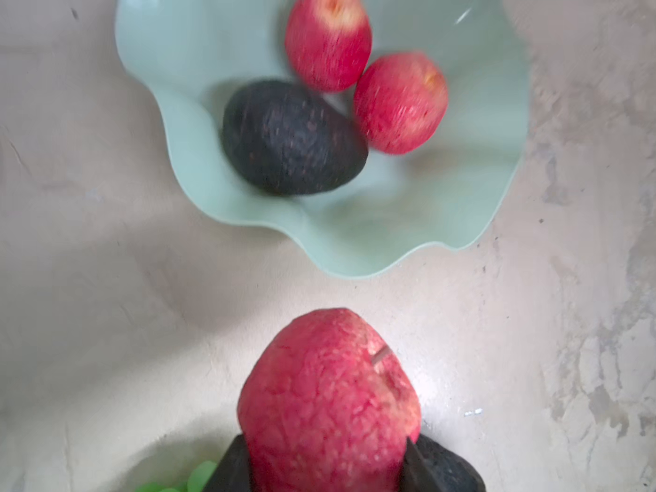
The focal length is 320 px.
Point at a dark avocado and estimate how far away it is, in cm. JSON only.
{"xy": [295, 147], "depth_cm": 15.6}
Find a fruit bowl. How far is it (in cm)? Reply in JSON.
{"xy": [194, 48], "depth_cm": 17.4}
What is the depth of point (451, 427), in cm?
22.7
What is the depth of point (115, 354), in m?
0.180
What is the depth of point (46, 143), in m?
0.183
